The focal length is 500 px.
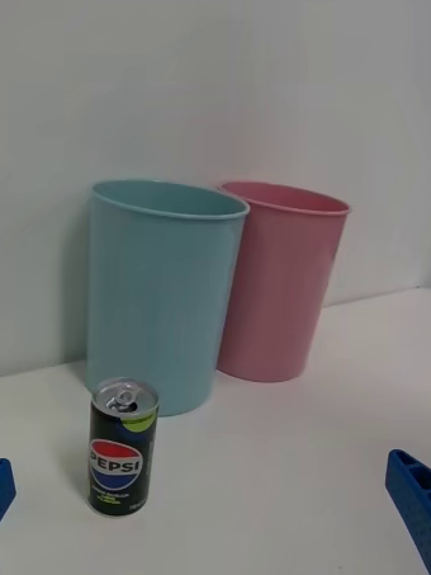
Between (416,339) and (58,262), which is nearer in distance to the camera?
(58,262)

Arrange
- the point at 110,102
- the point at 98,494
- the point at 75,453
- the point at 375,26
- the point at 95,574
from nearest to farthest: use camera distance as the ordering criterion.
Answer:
the point at 95,574
the point at 98,494
the point at 75,453
the point at 110,102
the point at 375,26

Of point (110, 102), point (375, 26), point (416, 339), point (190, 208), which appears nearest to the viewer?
point (110, 102)

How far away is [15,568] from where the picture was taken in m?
0.332

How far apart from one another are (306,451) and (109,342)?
0.761 feet

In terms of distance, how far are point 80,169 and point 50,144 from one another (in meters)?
0.040

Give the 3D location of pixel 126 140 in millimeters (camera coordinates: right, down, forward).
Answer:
(-98, -159, 554)

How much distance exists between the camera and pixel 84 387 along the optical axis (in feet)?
1.842

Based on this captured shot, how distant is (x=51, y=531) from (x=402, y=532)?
0.291 meters

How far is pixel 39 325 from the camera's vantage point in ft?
1.857

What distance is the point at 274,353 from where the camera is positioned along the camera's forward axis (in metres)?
0.615

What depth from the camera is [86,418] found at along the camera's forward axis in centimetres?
50.9

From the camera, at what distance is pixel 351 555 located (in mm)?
380

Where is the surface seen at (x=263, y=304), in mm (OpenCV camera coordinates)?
(56, 20, 589)

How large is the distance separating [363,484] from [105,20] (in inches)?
20.20

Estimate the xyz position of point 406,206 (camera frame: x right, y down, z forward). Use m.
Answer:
(0.345, -0.145, 0.921)

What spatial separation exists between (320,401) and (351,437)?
72mm

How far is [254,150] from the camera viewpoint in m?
0.666

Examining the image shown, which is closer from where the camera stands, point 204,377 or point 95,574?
point 95,574

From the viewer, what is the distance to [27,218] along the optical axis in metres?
0.518

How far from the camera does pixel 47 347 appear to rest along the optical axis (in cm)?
58.3

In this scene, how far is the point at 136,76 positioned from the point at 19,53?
0.120 meters
